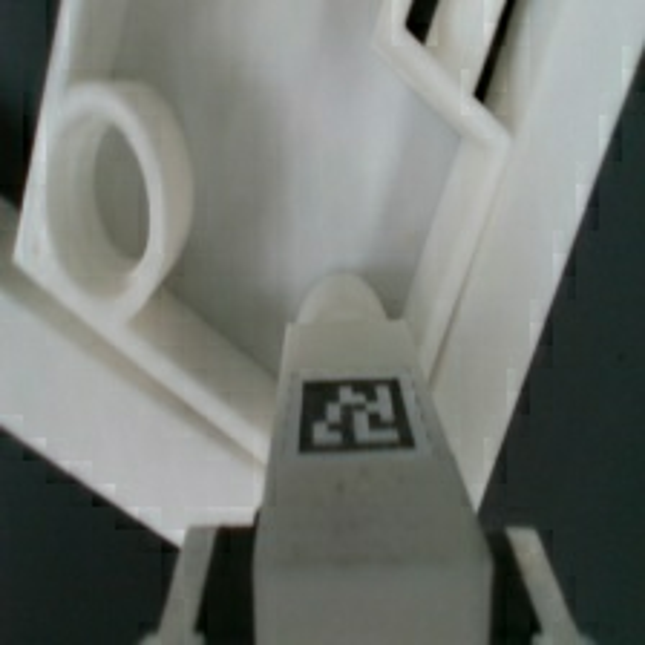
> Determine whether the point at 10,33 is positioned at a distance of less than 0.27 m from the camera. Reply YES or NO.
YES.
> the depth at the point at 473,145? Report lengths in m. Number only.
0.125
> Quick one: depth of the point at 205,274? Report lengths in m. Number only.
0.141
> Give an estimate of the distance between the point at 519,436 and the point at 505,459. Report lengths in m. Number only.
0.006
